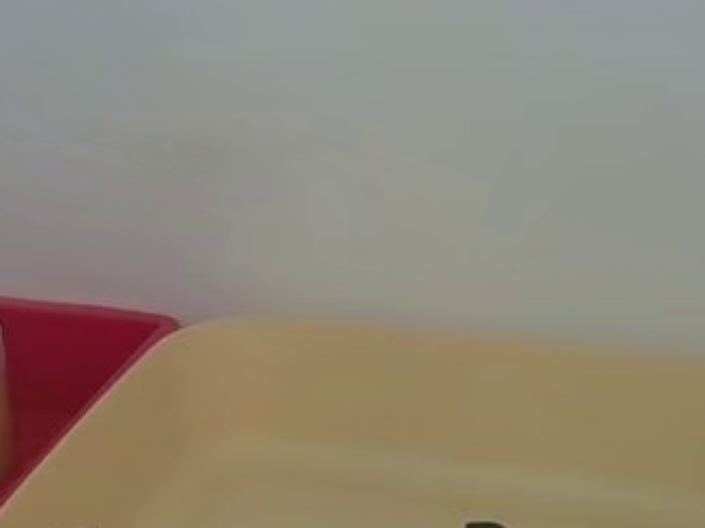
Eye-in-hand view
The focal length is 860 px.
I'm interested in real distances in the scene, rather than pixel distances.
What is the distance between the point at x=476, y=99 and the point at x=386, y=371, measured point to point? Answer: 14.0 centimeters
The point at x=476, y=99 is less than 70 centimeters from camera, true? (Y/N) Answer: Y
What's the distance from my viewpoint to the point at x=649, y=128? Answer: 41.4 centimeters
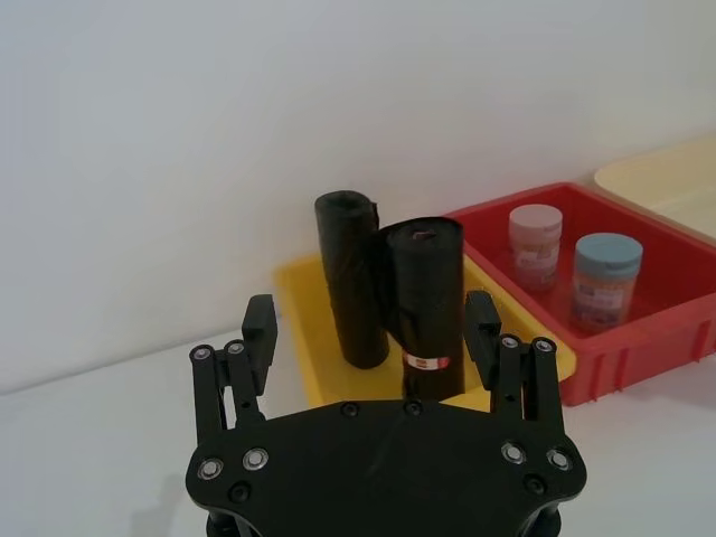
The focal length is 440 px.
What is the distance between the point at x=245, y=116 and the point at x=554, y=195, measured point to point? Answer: 36.6 centimeters
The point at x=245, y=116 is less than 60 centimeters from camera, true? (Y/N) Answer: Y
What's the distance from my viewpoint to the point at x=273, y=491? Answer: 9.5 centimeters
